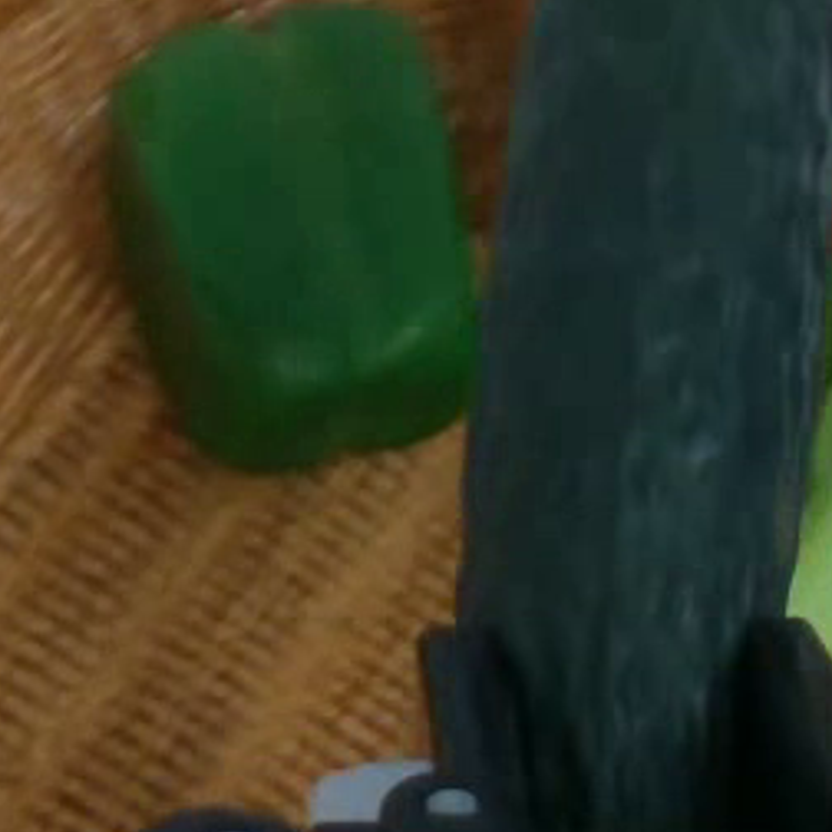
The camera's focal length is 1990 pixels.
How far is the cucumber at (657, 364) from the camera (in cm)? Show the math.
Physical size ~ 3.1 cm
Edges: (483, 344), (814, 382)
Size in pixels = sqrt((814 - 483)**2 + (382 - 344)**2) = 333 px
Depth = focal length * physical size / size in pixels = 1990 * 3.1 / 333 = 18.5 cm
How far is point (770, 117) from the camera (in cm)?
18.1
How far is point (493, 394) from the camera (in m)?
0.188
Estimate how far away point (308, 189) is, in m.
0.373
